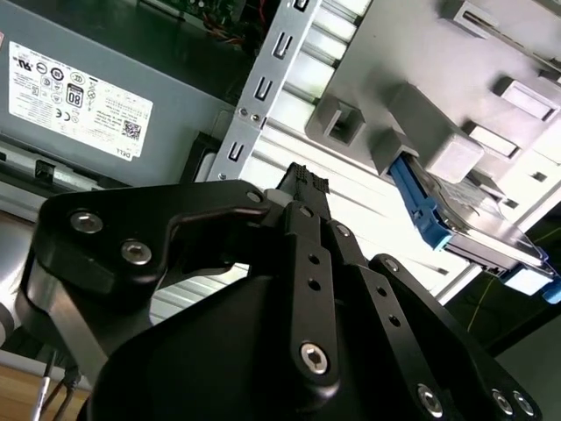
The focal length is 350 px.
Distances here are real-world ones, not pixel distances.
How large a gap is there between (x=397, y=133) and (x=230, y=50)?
0.578ft

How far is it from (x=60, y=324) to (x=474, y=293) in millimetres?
1773

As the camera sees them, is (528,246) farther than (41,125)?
Yes

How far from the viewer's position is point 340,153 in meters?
0.376

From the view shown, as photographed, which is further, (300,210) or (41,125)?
(41,125)

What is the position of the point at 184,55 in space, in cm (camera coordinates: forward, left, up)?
(22.7, 6.2, 10.1)

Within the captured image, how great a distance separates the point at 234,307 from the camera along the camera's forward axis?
0.251 feet

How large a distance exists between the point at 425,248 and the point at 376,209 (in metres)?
0.091

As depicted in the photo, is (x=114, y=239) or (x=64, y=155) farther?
(x=64, y=155)

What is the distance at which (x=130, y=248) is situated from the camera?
0.237 feet

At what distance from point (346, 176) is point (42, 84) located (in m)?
0.289

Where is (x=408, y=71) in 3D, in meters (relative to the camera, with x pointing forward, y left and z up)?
(0.320, -0.121, 0.128)

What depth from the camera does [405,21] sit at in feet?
0.979

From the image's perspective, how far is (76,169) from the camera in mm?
215

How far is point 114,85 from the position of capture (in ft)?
0.624

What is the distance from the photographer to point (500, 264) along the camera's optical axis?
25.0 cm

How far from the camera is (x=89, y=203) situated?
7.8cm

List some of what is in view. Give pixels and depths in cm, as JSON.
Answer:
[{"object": "disk", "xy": [469, 228], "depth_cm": 24.3}]
